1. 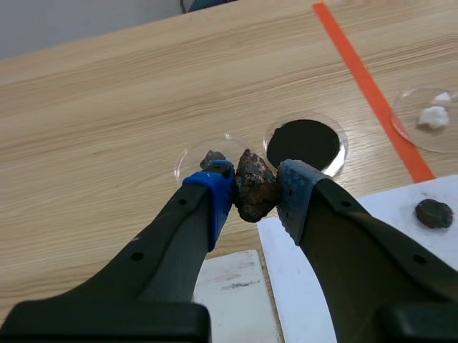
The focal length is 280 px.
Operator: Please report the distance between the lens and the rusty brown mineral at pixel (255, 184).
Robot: 13.7cm
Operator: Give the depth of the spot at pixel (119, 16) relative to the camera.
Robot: 81.6cm
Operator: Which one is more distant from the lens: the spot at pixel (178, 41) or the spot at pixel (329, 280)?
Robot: the spot at pixel (178, 41)
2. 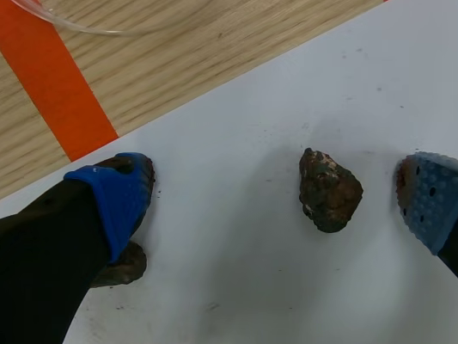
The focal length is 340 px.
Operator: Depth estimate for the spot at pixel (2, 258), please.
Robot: 6.3cm
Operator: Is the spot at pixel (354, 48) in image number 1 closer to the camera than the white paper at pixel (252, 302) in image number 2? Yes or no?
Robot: no
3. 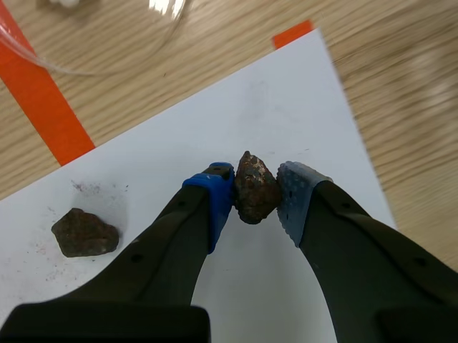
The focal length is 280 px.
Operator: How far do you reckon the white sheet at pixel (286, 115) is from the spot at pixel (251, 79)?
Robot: 2.4cm
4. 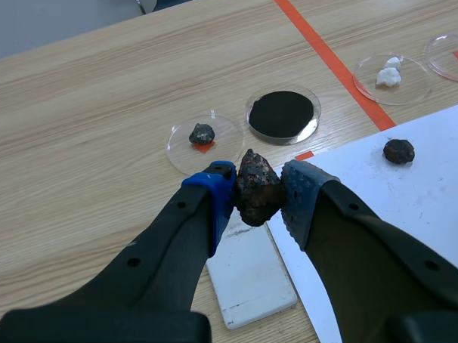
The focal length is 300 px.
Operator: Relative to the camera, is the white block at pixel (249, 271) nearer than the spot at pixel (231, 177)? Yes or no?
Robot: no
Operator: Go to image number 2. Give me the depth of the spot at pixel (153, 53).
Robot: 10.9cm
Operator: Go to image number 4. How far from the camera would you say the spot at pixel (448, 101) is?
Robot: 33.9cm
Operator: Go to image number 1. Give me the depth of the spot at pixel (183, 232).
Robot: 9.5cm
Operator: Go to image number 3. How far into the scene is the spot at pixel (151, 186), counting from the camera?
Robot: 14.0cm
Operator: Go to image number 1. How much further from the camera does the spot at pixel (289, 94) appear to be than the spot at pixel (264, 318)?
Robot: 12.8cm
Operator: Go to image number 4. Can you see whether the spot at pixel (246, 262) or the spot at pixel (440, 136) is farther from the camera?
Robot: the spot at pixel (440, 136)
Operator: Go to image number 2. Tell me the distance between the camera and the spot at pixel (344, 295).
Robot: 13.0cm
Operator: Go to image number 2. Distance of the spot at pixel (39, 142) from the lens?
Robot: 12.0cm
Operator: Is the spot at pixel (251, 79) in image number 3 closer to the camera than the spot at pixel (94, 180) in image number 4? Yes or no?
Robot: yes
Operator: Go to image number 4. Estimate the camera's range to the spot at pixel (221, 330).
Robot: 24.1cm
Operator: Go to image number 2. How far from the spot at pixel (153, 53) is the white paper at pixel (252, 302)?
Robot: 9.8cm
